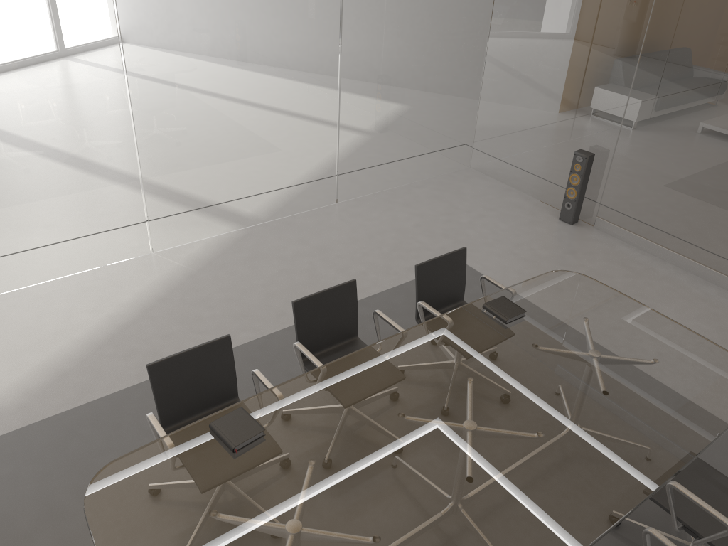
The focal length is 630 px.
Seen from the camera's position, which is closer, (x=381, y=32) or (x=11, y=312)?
(x=11, y=312)

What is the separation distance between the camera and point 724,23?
4.68 m

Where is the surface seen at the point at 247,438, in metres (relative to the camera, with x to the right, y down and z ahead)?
(-0.48, 0.68, 2.60)

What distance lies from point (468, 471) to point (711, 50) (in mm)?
4034

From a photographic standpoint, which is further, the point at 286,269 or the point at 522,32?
the point at 522,32

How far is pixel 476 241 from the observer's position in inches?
226

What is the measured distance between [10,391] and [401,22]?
14.3 feet

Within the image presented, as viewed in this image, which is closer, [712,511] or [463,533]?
[463,533]

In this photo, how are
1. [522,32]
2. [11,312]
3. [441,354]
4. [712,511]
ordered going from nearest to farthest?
1. [712,511]
2. [441,354]
3. [11,312]
4. [522,32]

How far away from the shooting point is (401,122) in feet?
20.7

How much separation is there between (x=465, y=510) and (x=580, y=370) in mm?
1094

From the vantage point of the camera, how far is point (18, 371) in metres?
3.99

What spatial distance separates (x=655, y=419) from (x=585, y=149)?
3.68 meters

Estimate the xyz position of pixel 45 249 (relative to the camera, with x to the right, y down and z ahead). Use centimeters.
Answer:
(-240, -18, 474)

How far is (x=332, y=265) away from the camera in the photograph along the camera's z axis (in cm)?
527

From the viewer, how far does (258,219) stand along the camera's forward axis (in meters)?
5.80

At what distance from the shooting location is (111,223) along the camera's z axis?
4.97m

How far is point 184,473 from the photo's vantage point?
2473 millimetres

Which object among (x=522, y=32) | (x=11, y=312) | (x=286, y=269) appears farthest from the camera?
(x=522, y=32)

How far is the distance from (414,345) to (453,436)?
63cm

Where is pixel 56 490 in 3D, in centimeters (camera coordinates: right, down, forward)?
(-158, 111, 323)

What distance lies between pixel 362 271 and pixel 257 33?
2.07m

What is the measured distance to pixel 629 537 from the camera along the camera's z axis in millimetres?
3155
